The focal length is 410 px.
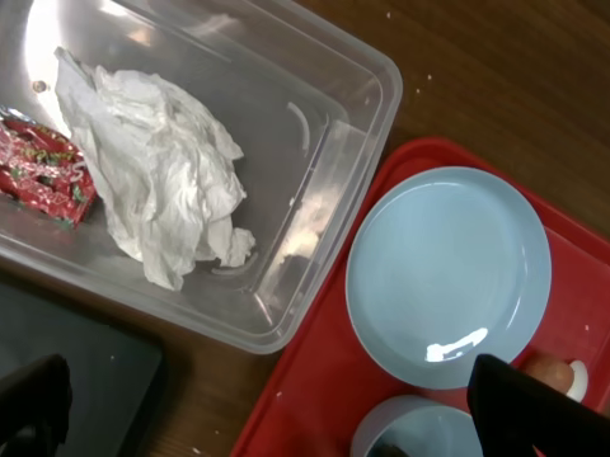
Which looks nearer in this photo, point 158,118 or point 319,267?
point 319,267

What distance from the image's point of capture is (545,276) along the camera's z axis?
366mm

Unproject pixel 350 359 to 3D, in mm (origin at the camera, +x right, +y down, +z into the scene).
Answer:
(38, 112, 354)

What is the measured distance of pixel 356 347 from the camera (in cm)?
35.4

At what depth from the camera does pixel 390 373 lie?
34.5cm

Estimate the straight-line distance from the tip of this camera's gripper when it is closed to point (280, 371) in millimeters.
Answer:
258

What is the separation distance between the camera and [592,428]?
0.065m

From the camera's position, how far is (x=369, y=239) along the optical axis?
347 millimetres

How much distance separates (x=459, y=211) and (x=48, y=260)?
0.310 m

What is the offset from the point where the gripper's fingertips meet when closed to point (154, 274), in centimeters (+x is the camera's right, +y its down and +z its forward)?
(-8.4, -0.6, 15.1)

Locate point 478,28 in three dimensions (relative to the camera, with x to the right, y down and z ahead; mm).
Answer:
(148, -172, 365)

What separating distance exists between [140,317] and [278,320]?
13.7cm

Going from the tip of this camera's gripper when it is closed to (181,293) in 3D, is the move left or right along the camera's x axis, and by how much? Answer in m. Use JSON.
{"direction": "left", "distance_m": 0.074}

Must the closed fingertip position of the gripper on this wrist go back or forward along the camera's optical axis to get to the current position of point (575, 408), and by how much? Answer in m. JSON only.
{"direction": "back", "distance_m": 0.024}

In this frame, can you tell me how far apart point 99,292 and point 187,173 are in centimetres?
9.3

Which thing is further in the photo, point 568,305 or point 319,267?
point 568,305

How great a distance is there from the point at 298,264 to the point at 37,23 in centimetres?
26.1

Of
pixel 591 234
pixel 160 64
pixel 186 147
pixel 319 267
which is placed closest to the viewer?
pixel 319 267

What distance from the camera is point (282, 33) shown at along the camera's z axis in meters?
0.257

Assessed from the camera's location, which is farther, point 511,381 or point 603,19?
point 603,19

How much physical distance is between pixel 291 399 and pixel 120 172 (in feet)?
0.744

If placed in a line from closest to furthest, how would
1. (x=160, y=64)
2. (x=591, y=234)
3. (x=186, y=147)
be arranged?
1. (x=186, y=147)
2. (x=160, y=64)
3. (x=591, y=234)

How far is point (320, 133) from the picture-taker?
331 mm

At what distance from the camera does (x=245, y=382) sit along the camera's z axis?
1.104 feet

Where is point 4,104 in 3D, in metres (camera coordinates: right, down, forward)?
(-0.213, -0.088, 0.274)

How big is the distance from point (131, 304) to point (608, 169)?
0.432 meters

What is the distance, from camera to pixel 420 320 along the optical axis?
1.196 ft
